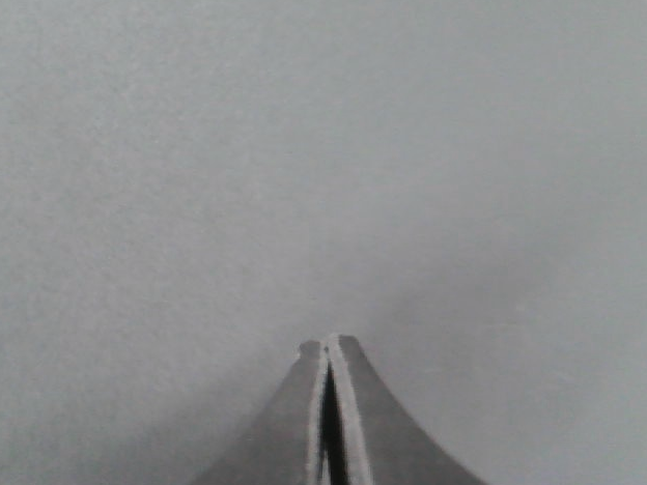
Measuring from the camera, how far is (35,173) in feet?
0.444

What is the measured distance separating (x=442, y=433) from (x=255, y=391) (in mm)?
78

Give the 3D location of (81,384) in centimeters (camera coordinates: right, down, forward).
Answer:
(-6.2, 3.7, 13.4)

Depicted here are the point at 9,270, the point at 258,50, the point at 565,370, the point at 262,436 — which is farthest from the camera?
the point at 565,370

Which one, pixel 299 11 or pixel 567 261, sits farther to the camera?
pixel 567 261

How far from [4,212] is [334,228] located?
0.097 metres

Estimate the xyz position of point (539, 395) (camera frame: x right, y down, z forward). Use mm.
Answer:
(94, 66, 222)

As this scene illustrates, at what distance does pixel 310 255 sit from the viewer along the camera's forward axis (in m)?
0.172

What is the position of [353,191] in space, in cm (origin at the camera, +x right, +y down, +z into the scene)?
(1.1, -1.9, 18.6)

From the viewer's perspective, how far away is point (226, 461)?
0.069 m

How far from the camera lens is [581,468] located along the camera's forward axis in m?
0.229

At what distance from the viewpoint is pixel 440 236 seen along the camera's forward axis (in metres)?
0.206

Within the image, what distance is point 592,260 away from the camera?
10.23 inches

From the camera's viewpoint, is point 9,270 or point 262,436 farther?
point 9,270

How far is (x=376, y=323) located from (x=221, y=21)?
11.7 centimetres

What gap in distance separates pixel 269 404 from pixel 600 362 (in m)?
0.221

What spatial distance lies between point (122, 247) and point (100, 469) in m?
0.058

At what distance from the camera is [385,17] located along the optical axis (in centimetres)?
21.0

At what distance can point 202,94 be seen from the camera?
0.529 ft

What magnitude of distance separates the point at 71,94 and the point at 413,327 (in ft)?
0.445

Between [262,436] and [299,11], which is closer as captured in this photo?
[262,436]

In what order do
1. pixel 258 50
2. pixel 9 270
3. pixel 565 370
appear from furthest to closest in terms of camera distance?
pixel 565 370 → pixel 258 50 → pixel 9 270

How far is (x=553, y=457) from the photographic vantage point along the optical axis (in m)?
0.221
